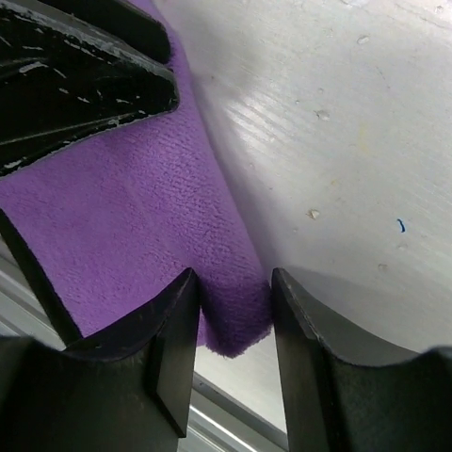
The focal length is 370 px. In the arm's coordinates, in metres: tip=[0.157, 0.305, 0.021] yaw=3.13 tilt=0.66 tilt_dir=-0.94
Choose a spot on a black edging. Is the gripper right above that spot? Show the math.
Black edging: pixel (60, 319)
Spot straight below the gripper: (235, 276)
Gap right in the image ≈ -0.099 m
Gap up in the image ≈ -0.042 m
Image right, in the arm's axes = (cos(yaw), sin(yaw)) = (cos(3.13), sin(3.13)) = (-1.000, 0.012)
Image up, in the arm's axes = (-sin(yaw), cos(yaw)) = (-0.012, -1.000)
Move = gap right · image right + gap up · image up = -0.099 · (-1.000, 0.012) + (-0.042) · (-0.012, -1.000) = (0.100, 0.041) m
Target = tip + move = (0.157, 0.305) + (0.100, 0.041) = (0.257, 0.346) m
Length of the move = √(0.100² + 0.041²) = 0.108 m
Lined up (within 0.02 m)? 0.108 ≥ 0.02, so no
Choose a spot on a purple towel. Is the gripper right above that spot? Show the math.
Purple towel: pixel (130, 207)
Spot straight below the gripper: (235, 276)
Gap right in the image ≈ -0.048 m
Gap up in the image ≈ 0.023 m
Image right, in the arm's axes = (cos(yaw), sin(yaw)) = (cos(3.13), sin(3.13)) = (-1.000, 0.012)
Image up, in the arm's axes = (-sin(yaw), cos(yaw)) = (-0.012, -1.000)
Move = gap right · image right + gap up · image up = -0.048 · (-1.000, 0.012) + 0.023 · (-0.012, -1.000) = (0.048, -0.024) m
Target = tip + move = (0.157, 0.305) + (0.048, -0.024) = (0.205, 0.281) m
Length of the move = √(0.048² + (-0.024)²) = 0.054 m
Lined up (within 0.02 m)? 0.054 ≥ 0.02, so no
